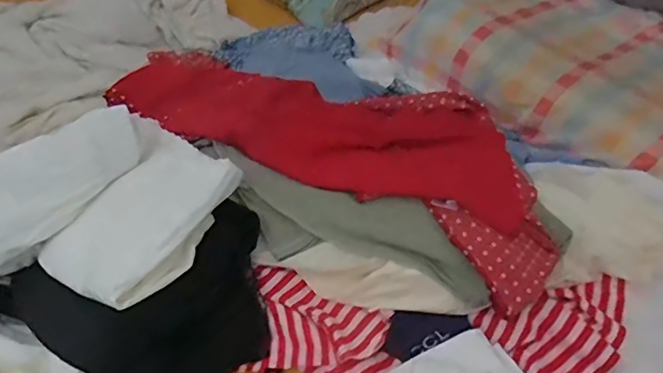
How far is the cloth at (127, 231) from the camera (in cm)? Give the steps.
Opposite edges: (210, 157), (81, 294)
Actual size ≈ 20.7 cm
Size in pixels = √((210 − 81)² + (294 − 157)²) = 188 px
Focal length ≈ 550 px
Distance = focal length × actual size ÷ size in pixels = 550 × 20.7 ÷ 188 = 60.6 cm
